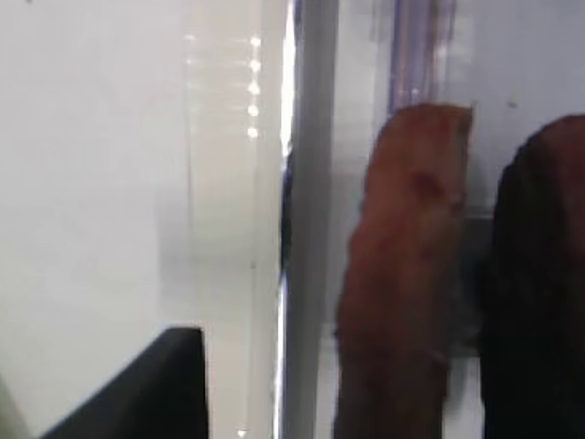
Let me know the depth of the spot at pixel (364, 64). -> The z-distance from the camera to the spot at pixel (364, 64) is 182 mm.
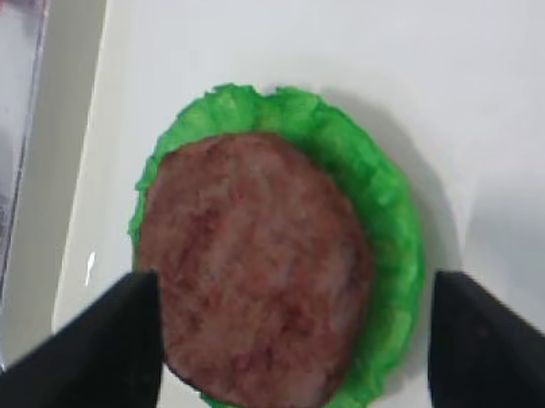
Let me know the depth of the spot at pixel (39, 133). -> The z-distance from the camera to the spot at pixel (39, 133) is 291 mm.
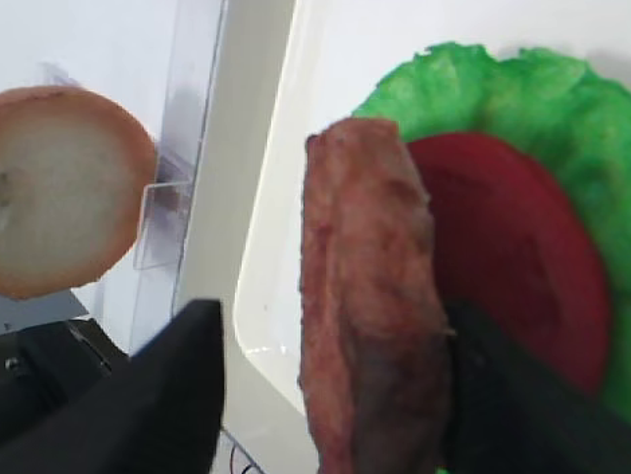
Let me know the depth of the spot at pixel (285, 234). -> The z-distance from the camera to the spot at pixel (285, 234) is 258 mm.
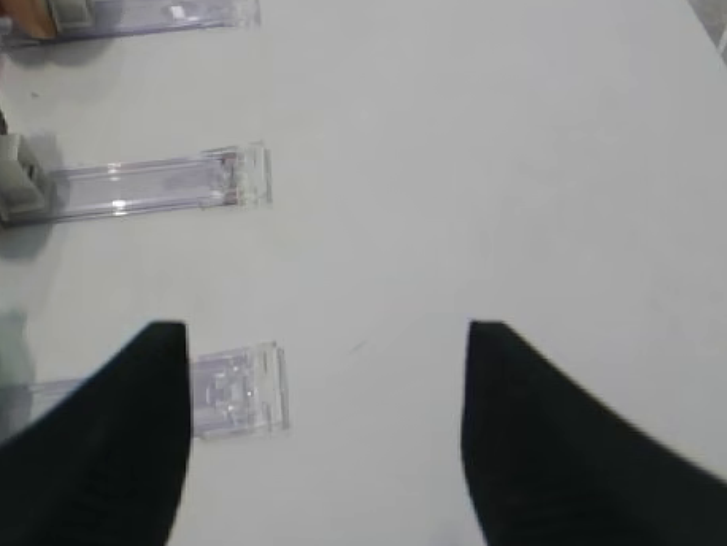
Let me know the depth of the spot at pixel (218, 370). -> The z-distance from the camera to the spot at pixel (218, 370) is 355 mm.
